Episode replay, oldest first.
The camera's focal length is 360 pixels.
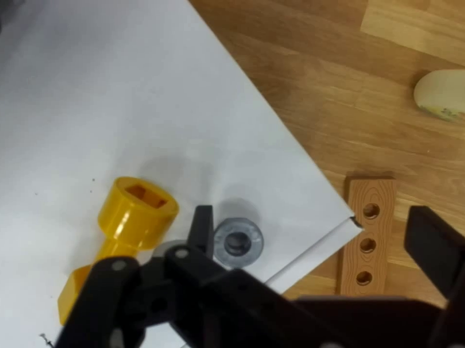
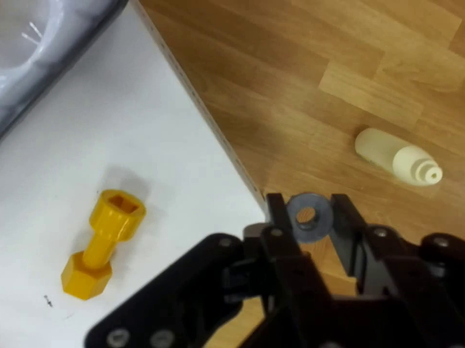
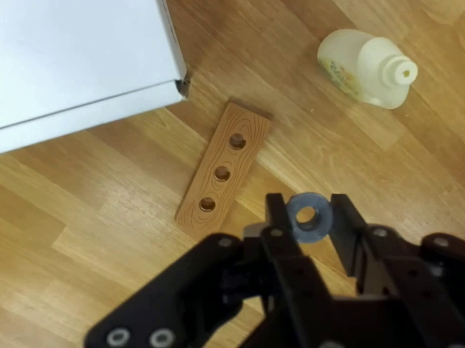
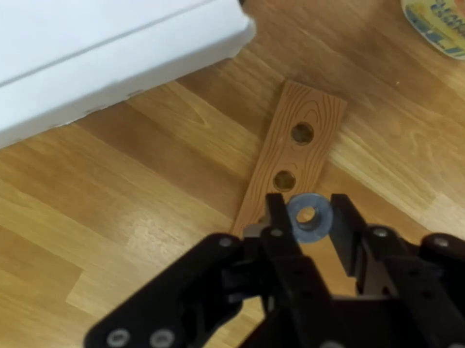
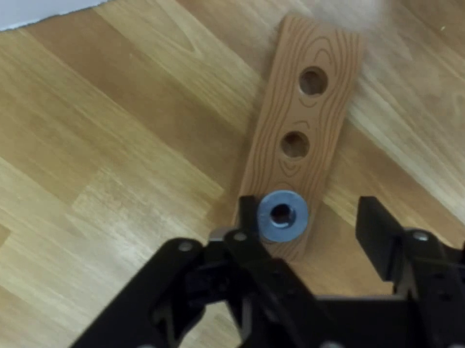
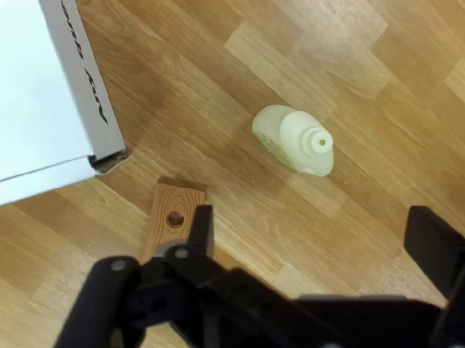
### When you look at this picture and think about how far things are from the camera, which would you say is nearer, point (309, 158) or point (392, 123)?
point (309, 158)

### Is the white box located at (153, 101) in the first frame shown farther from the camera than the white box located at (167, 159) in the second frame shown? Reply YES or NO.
NO

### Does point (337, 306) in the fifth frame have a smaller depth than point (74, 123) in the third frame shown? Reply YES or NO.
YES

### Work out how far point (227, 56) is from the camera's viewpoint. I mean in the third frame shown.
approximately 27.6 cm

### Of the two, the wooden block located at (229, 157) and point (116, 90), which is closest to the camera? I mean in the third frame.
point (116, 90)

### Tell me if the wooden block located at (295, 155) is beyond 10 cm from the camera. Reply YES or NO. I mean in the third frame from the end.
YES

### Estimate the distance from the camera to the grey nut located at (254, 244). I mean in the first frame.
approximately 16.5 cm

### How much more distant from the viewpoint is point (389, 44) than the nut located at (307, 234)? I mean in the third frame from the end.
approximately 4.0 cm

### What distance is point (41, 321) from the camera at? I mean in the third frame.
approximately 34.0 cm

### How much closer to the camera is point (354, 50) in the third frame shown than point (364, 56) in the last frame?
8.3 cm

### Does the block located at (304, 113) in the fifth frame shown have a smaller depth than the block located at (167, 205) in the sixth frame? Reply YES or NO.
YES

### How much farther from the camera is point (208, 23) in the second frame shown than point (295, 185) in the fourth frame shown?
9.1 cm

